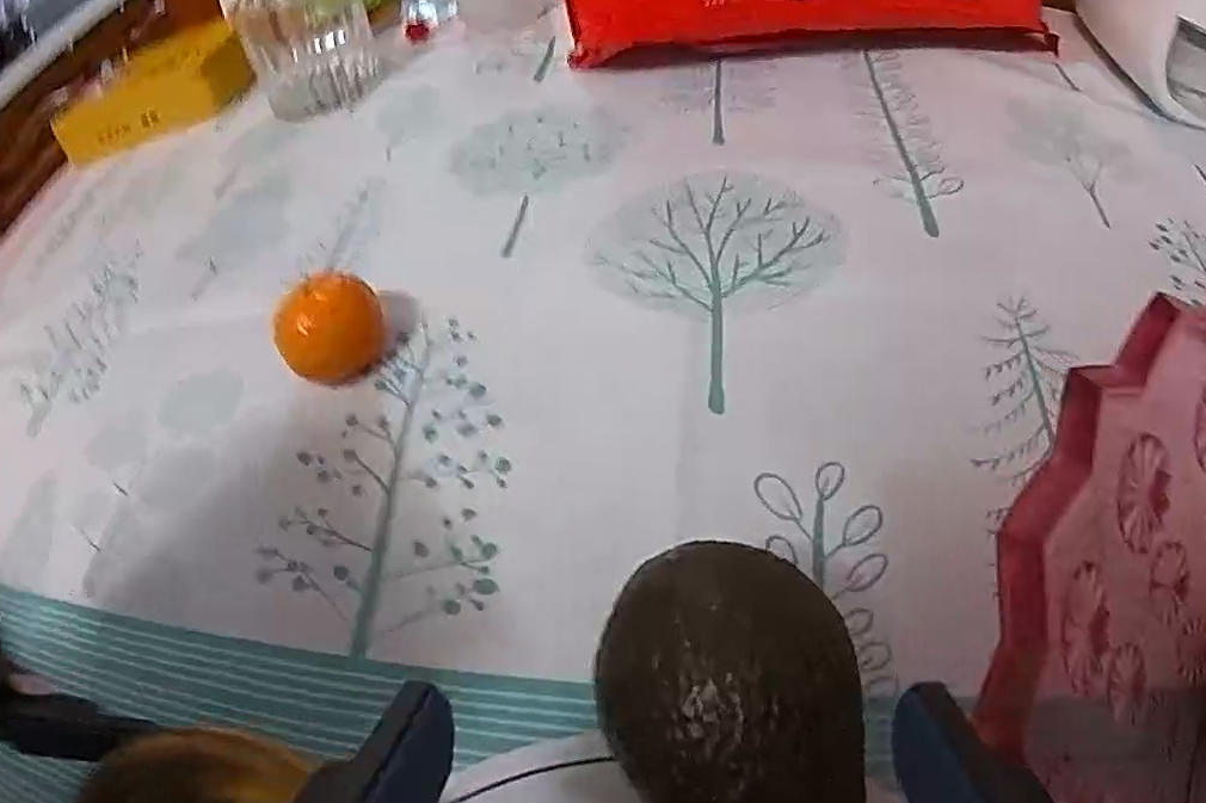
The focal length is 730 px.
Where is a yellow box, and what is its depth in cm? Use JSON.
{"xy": [189, 76], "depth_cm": 36.5}
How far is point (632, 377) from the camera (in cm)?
23.6
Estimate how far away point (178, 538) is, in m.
0.215
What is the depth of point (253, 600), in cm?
20.2
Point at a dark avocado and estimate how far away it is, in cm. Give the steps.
Position in the image: (726, 663)
Edges: (602, 726), (862, 722)
Size in pixels = √((862 - 602)² + (726 - 722)²) = 260 px
Actual size ≈ 5.2 cm
Depth = focal length · actual size / size in pixels = 730 · 5.2 / 260 = 14.6 cm
